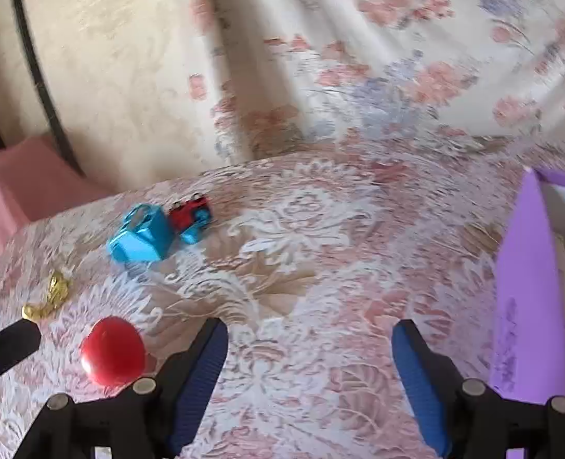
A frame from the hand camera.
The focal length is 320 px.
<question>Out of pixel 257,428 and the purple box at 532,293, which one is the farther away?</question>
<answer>pixel 257,428</answer>
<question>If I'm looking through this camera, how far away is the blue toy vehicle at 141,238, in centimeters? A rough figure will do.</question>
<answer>34</answer>
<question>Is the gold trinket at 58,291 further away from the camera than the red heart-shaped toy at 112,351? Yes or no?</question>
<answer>Yes</answer>
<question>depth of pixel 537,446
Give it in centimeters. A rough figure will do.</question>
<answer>5</answer>
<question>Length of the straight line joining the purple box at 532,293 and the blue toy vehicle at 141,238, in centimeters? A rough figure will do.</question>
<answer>37</answer>
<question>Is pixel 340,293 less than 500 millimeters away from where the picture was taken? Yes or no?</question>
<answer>Yes</answer>
